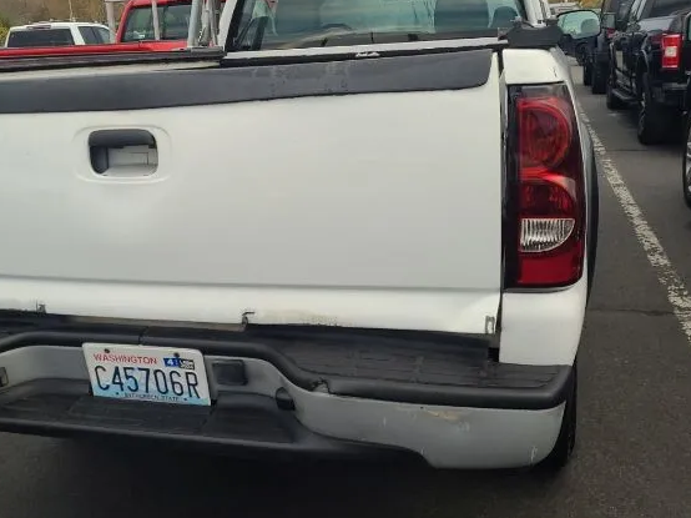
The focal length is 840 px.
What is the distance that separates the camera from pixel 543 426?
2.04 meters

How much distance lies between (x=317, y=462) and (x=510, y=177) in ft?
2.88

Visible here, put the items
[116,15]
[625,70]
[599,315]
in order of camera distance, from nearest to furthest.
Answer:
[599,315] → [625,70] → [116,15]

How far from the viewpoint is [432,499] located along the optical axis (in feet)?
9.78

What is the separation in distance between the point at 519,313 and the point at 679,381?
2062 millimetres

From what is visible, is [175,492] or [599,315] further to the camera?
[599,315]

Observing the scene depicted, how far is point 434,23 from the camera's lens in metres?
4.45

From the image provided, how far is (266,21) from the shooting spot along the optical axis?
15.6 ft

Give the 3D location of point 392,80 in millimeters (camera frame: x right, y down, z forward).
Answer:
(110, -422, 1980)

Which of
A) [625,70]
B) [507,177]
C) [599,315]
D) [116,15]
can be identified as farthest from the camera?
[116,15]

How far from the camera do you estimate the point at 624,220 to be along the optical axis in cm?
658

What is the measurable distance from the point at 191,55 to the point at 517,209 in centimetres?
125

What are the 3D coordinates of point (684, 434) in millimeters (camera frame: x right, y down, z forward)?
(1285, 668, 3349)

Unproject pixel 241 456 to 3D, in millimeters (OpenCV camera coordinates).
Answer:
(-274, 516, 2205)

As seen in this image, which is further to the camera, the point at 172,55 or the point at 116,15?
the point at 116,15

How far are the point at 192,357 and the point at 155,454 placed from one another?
1.26m

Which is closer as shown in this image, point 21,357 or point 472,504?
point 21,357

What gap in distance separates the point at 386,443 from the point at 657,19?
887 cm

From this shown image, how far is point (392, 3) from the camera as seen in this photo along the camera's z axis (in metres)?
4.50

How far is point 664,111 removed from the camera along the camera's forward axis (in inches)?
365

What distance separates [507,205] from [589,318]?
272 centimetres

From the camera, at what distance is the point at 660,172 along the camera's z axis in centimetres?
831

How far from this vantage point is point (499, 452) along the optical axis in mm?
2085
